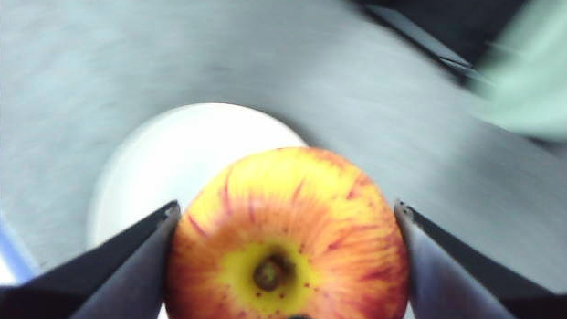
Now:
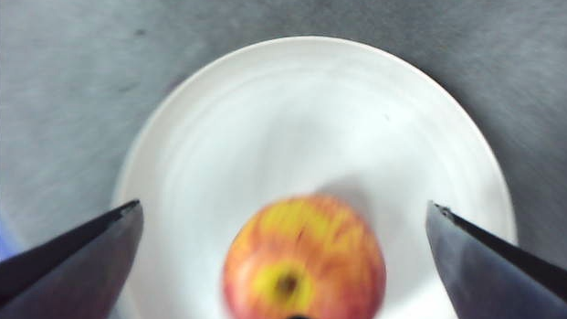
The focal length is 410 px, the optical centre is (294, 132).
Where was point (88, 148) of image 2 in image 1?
[72, 185]
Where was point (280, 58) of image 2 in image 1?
[193, 117]
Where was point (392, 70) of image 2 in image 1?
[258, 120]
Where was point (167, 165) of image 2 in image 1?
[124, 191]
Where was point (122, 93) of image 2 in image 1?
[95, 146]
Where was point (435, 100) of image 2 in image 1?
[282, 136]
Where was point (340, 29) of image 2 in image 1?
[233, 96]
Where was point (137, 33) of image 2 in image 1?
[104, 106]
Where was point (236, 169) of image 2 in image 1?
[170, 190]
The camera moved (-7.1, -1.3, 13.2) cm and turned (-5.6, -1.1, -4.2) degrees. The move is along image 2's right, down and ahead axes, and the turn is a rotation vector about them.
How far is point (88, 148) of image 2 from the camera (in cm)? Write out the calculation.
In image 1: (72, 185)
Lens distortion: small
Without the rotation = (72, 185) rotated by (5.6, 1.1, 4.2) degrees = (82, 129)
Shift in y = 129 - 148 = -19 px
Pixels from centre = 129 - 132 = -3 px
Depth = (focal length * move down - pixels from centre * move ahead) / shift = (410 * (-1.3) - (-3) * 13.2) / (-19) = (-533 - (-39.6)) / (-19) = -493.4 / (-19) = 26.0 cm
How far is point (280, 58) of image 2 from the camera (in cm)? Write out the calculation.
In image 1: (193, 117)
Lens distortion: small
Without the rotation = (193, 117) rotated by (5.6, 1.1, 4.2) degrees = (203, 70)
Shift in x = 203 - 280 = -77 px
Pixels from centre = 203 - 294 = -91 px
Depth = (focal length * move right - pixels from centre * move ahead) / shift = (410 * (-7.1) - (-91) * 13.2) / (-77) = (-2911 - (-1201.2)) / (-77) = -1709.8 / (-77) = 22.2 cm
